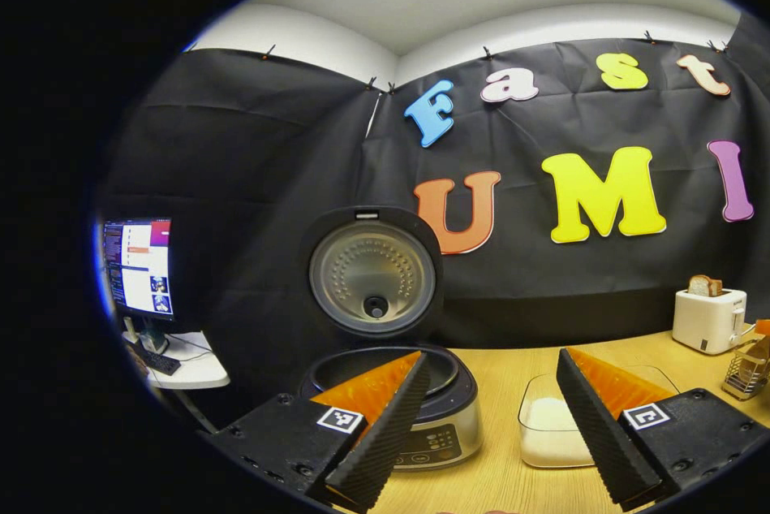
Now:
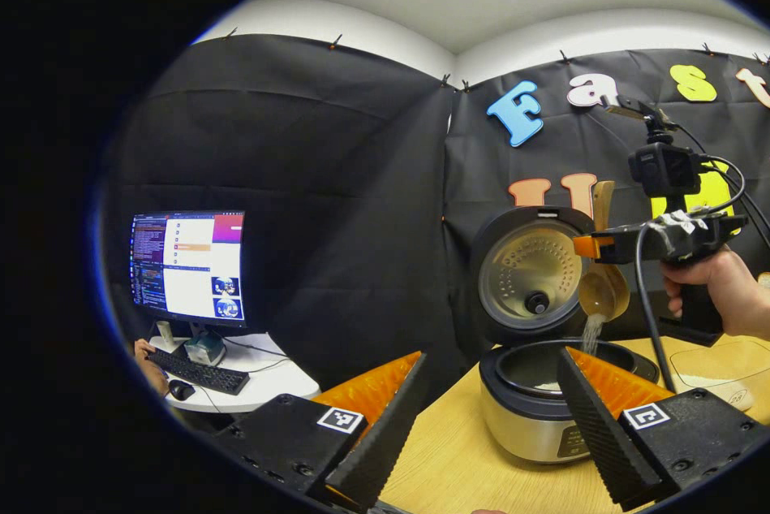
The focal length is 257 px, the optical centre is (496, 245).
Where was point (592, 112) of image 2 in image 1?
[504, 107]
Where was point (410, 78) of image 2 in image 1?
[332, 83]
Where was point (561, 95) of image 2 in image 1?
[476, 92]
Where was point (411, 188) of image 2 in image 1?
[323, 192]
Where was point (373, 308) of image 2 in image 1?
[287, 311]
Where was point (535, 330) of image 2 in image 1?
[382, 333]
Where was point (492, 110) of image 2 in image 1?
[409, 112]
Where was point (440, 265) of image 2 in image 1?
hidden
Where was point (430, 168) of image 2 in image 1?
[344, 172]
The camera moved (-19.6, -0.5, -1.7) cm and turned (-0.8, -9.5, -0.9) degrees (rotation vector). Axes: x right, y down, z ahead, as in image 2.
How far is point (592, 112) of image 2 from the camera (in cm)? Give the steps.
Same point in image 1: (504, 107)
Lens distortion: too large to triangulate
Depth by eye ≈ 80.7 cm
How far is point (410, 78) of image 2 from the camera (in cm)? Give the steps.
Same point in image 1: (332, 83)
Lens distortion: too large to triangulate
Depth by eye ≈ 88.7 cm
